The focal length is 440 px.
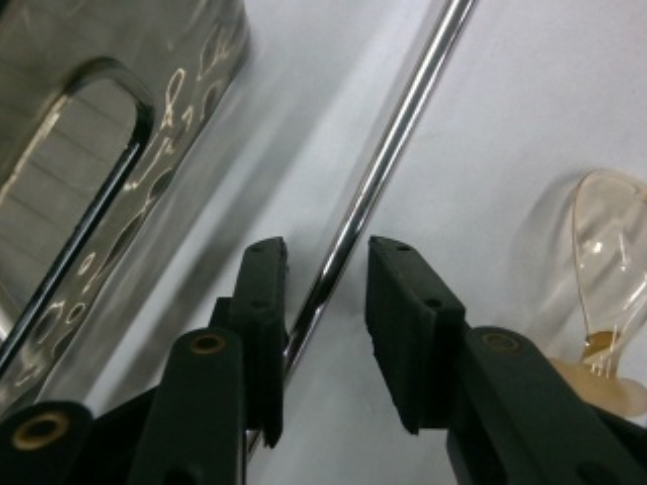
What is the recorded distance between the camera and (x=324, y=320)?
0.115 metres

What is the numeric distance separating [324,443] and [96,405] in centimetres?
6.2

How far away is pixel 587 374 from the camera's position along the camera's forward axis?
105mm

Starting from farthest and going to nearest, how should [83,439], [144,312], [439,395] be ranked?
1. [144,312]
2. [439,395]
3. [83,439]

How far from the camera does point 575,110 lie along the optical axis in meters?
0.116

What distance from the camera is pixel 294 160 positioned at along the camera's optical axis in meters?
0.114

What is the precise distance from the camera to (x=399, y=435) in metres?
0.117

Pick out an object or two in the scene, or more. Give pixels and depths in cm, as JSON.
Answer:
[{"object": "rod", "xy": [373, 176], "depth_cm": 11.5}]

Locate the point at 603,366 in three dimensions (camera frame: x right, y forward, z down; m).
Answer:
(0.068, 0.112, 0.030)

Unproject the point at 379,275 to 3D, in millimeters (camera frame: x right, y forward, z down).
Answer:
(11, 89, 7)

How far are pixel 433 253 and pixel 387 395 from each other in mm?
39

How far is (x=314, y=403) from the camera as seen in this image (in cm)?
11.6

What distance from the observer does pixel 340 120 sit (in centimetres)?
11.4

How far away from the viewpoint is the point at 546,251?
11.7 cm

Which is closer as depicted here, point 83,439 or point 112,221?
point 83,439

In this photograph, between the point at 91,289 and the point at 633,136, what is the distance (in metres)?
0.140

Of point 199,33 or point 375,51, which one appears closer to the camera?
point 199,33

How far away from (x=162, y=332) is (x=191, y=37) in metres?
0.074
